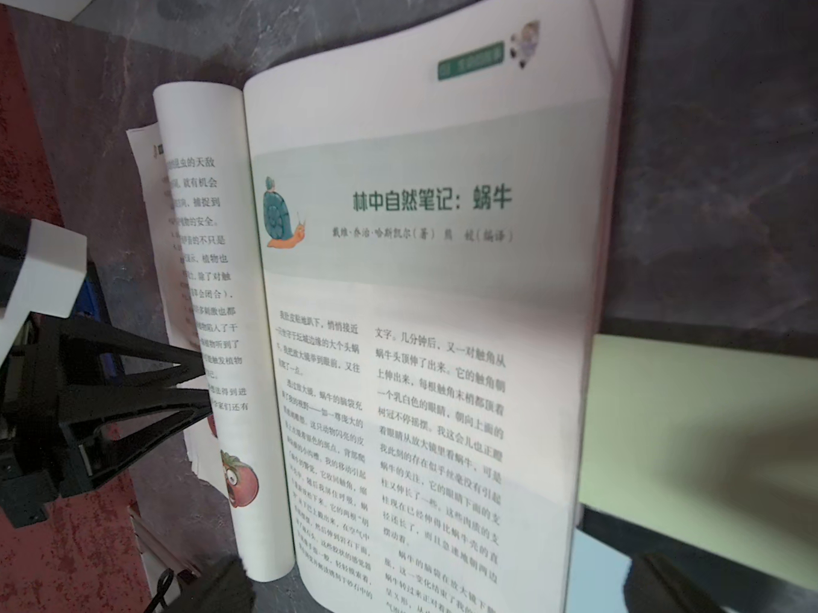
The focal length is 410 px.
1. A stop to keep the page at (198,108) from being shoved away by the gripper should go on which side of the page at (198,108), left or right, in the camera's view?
left
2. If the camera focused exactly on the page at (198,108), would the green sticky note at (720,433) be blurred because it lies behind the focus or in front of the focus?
in front of the focus
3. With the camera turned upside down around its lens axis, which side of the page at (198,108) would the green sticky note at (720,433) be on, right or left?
left
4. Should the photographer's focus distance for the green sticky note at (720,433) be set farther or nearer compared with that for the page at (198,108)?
nearer
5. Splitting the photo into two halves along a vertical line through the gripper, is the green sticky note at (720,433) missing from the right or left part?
left
